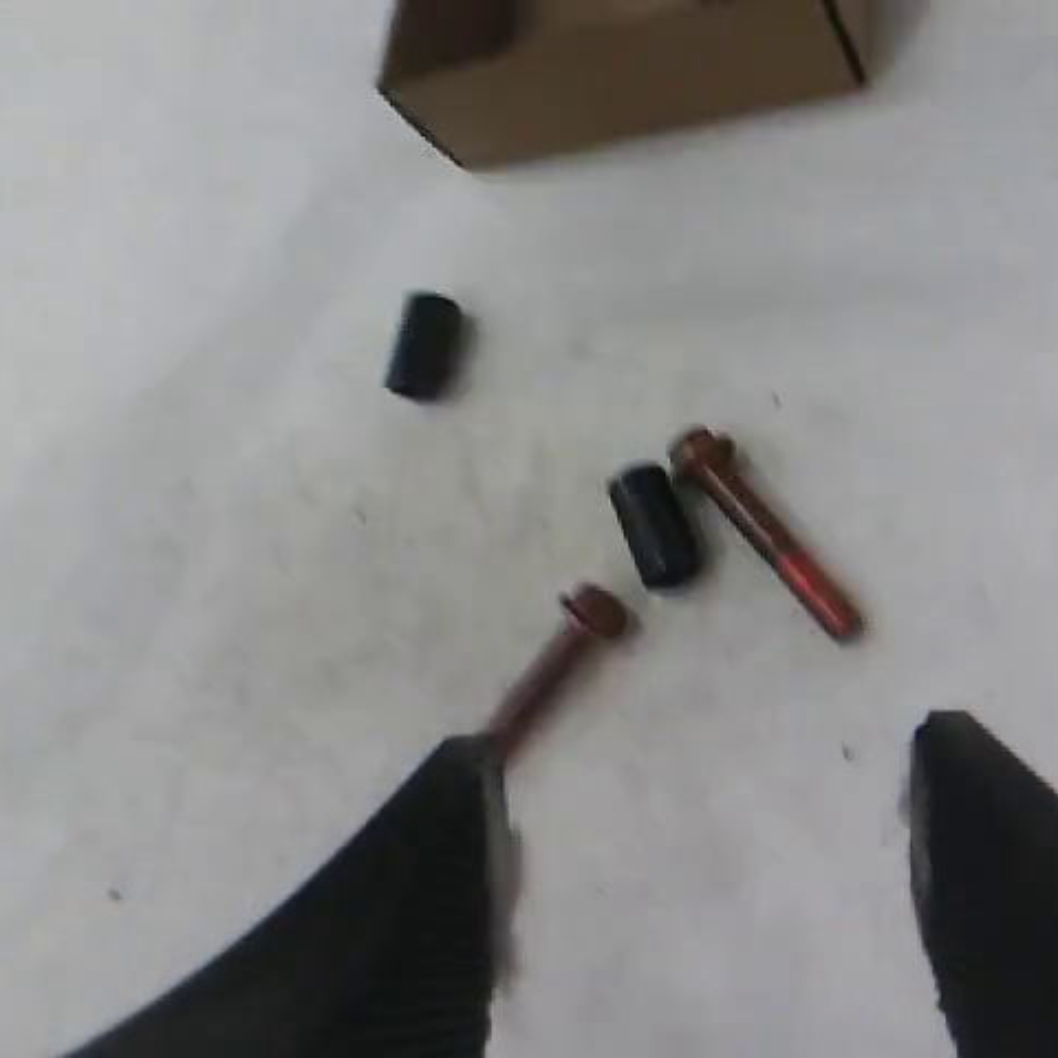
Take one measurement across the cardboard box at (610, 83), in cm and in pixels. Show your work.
Physical size: about 14.6 cm
Edge pixels: (380, 83), (858, 83)
Apparent size = 858 - 380 = 478 px
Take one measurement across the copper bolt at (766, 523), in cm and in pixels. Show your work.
Physical size: about 7.1 cm
Edge pixels: (681, 435), (862, 622)
Apparent size = sqrt((862 - 681)^2 + (622 - 435)^2) = 260 px
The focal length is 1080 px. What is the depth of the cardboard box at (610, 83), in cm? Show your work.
Depth = focal length * physical size / apparent size = 1080 * 14.6 / 478 = 33.0 cm
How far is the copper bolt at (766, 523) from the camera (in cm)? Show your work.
Depth = focal length * physical size / apparent size = 1080 * 7.1 / 260 = 29.5 cm
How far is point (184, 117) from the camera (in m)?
0.465
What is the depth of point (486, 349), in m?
0.355
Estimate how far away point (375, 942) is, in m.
0.080
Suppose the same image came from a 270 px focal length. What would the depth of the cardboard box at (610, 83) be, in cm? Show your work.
Depth = focal length * physical size / apparent size = 270 * 14.6 / 478 = 8.2 cm
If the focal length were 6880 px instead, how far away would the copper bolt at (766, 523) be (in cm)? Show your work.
Depth = focal length * physical size / apparent size = 6880 * 7.1 / 260 = 187.9 cm
